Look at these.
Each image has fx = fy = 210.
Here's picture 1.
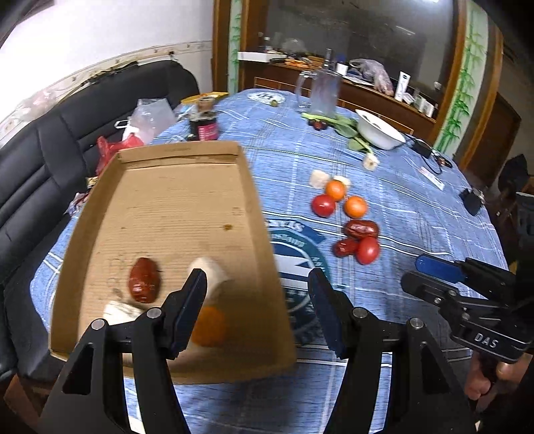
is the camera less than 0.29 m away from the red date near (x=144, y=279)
Yep
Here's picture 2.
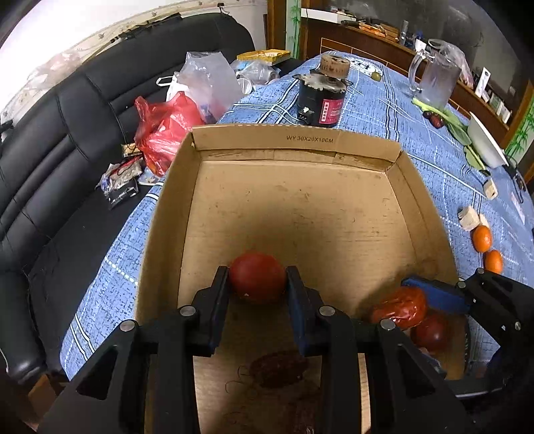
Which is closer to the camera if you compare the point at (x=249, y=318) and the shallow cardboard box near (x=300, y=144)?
point at (x=249, y=318)
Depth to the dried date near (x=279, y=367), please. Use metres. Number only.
0.088
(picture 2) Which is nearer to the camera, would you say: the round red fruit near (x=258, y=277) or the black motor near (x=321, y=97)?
round red fruit
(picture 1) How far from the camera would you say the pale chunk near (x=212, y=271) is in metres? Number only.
0.166
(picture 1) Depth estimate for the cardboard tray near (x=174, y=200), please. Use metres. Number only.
0.252
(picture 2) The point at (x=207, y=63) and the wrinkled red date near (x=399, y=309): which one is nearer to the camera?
wrinkled red date near (x=399, y=309)
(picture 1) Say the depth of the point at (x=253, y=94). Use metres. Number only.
0.603
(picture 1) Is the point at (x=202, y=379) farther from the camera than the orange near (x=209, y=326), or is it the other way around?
orange near (x=209, y=326)
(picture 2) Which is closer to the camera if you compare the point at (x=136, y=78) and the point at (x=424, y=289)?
point at (x=424, y=289)
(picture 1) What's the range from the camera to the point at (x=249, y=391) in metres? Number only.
0.123
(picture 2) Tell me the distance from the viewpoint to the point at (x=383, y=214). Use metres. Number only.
0.159
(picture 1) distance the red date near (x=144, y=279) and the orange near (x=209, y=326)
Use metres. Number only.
0.069
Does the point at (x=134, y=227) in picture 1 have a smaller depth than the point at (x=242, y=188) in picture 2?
Nope
